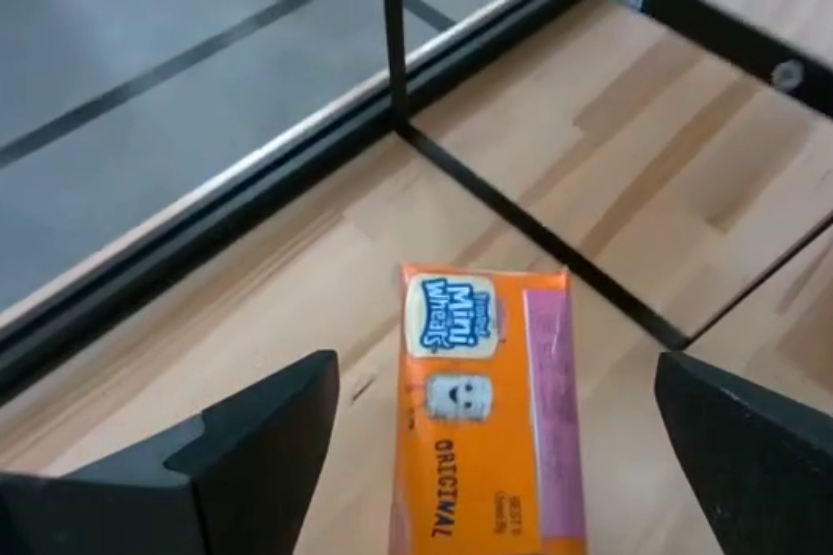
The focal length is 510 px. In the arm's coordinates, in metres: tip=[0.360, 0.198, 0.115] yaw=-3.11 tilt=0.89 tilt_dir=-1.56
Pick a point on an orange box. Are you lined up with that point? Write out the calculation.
Orange box: pixel (488, 502)
Going straight down, the gripper lands at: (504, 376)
Gap right in the picture ~ -0.005 m
Gap up in the picture ~ -0.025 m
Picture right, in the arm's axes = (cos(yaw), sin(yaw)) = (cos(-3.11), sin(-3.11)) = (-1.000, -0.032)
Picture up, in the arm's axes = (-sin(yaw), cos(yaw)) = (0.032, -1.000)
Move = gap right * picture right + gap up * picture up = -0.005 * (-1.000, -0.032) + (-0.025) * (0.032, -1.000) = (0.004, 0.025) m
Goal = tip + move = (0.360, 0.198) + (0.004, 0.025) = (0.364, 0.223) m
Distance to move = sqrt(0.004**2 + 0.025**2) = 0.025 m
Lined up (within 0.02 m)? 0.025 >= 0.02, so no
